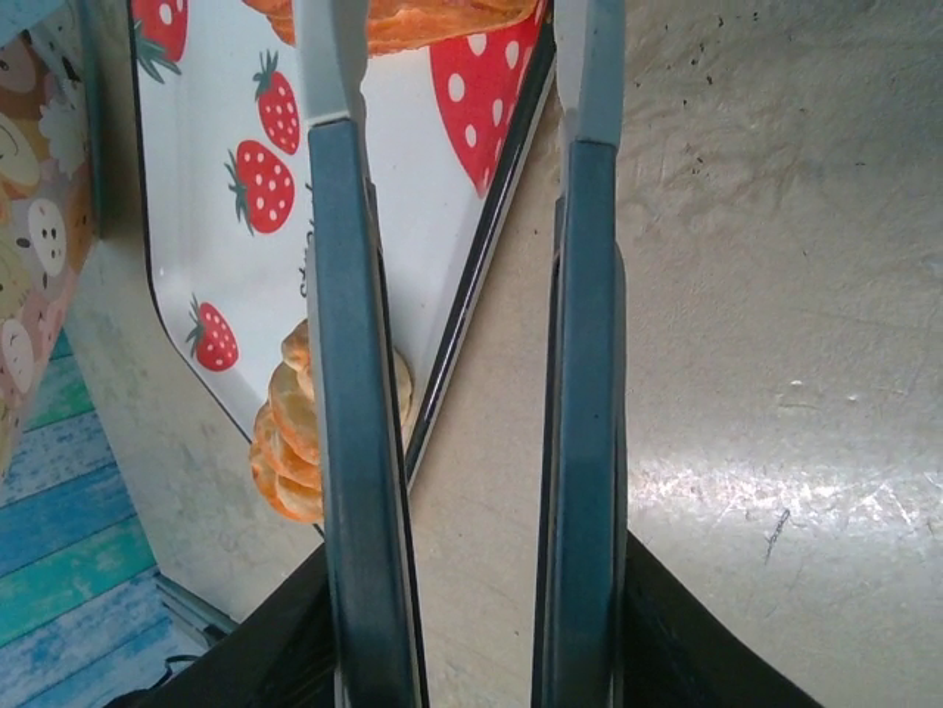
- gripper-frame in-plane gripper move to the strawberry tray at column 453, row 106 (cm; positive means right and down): -1, -6
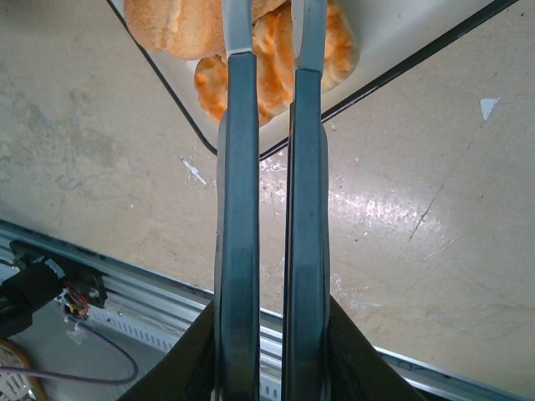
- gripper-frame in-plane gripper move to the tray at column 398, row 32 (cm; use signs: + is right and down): +8, -7
